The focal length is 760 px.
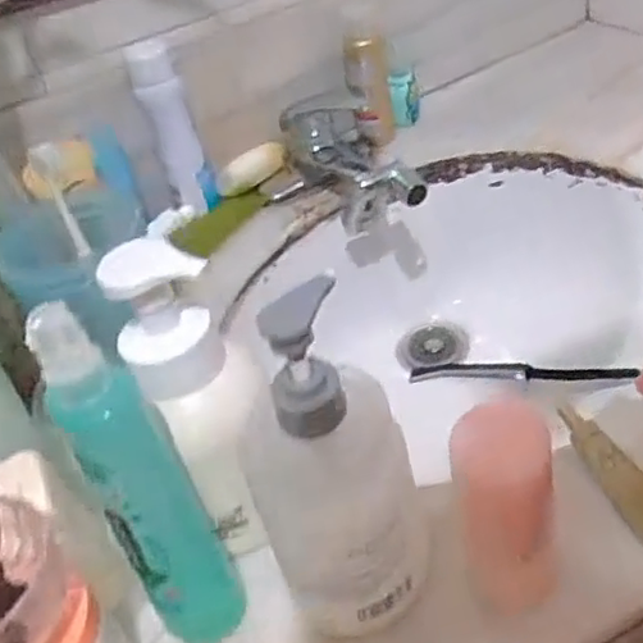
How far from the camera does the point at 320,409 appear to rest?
0.34 meters

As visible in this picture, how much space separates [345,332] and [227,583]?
39.0cm

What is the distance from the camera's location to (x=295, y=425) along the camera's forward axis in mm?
340

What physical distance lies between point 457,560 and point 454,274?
0.40 meters

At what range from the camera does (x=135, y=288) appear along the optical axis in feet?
1.20

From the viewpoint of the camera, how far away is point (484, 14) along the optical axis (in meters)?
0.81

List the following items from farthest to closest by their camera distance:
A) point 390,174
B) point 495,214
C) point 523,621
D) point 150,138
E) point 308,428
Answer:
point 495,214
point 150,138
point 390,174
point 523,621
point 308,428

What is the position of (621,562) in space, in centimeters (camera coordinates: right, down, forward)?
(16.5, 13.2, 42.2)

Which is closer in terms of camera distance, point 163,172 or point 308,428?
point 308,428

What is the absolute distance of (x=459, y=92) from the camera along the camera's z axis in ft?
2.67

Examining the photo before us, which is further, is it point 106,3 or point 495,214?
point 495,214

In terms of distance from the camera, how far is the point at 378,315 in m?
0.81

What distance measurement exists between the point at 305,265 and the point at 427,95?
23.3cm

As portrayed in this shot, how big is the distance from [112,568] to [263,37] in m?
0.48

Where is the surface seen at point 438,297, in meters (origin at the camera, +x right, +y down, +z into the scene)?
(0.124, -0.025, 0.802)

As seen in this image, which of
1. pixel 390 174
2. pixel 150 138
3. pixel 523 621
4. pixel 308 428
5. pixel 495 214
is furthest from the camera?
pixel 495 214

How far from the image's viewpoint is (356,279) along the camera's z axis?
790mm

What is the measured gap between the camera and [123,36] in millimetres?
652

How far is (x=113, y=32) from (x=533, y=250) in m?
0.44

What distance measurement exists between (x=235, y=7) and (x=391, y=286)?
0.32 m

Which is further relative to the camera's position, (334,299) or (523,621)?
(334,299)

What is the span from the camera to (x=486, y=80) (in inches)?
32.43

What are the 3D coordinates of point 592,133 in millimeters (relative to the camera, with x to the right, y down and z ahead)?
(270, -186, 718)
